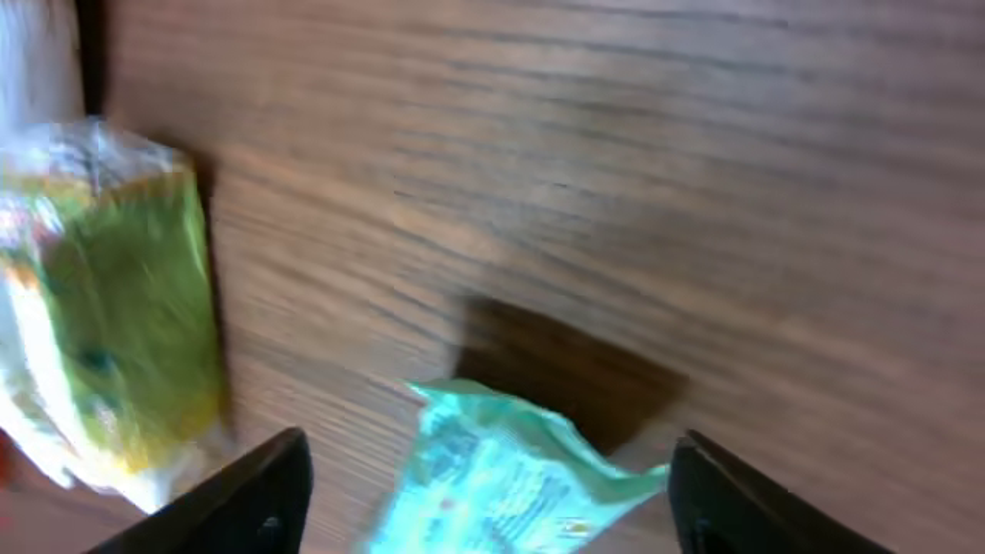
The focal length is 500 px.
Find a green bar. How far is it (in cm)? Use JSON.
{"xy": [117, 308], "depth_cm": 16.0}
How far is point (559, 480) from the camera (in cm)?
14.6
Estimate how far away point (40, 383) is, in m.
0.15
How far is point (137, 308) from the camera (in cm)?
16.5
